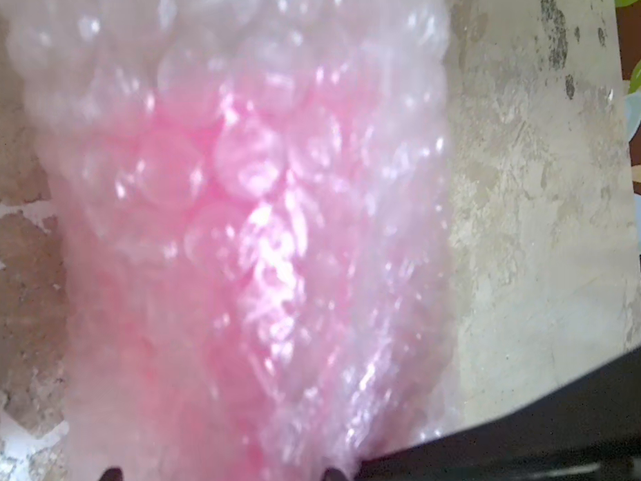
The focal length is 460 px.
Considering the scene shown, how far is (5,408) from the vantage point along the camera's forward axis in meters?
0.11

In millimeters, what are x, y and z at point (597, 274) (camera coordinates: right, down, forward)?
(229, 27, 460)

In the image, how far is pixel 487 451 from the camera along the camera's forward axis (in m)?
0.10

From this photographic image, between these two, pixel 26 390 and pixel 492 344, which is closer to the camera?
pixel 26 390

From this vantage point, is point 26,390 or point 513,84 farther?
point 513,84

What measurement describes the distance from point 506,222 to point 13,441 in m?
0.30

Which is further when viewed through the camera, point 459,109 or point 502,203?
point 502,203

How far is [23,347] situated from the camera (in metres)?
0.12

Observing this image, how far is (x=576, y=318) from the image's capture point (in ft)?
1.38

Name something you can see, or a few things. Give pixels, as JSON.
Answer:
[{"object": "pink goblet", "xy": [229, 227]}]

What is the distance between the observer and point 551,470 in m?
0.10

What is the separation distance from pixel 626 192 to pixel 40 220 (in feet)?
1.81

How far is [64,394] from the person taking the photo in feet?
0.41

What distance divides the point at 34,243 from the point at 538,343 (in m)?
0.34

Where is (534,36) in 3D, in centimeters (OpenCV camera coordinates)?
(14.9, -13.9, 37.7)

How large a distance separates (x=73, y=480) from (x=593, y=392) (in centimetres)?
13.1

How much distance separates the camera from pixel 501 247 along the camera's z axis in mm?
331

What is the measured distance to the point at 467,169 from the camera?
30.2 centimetres
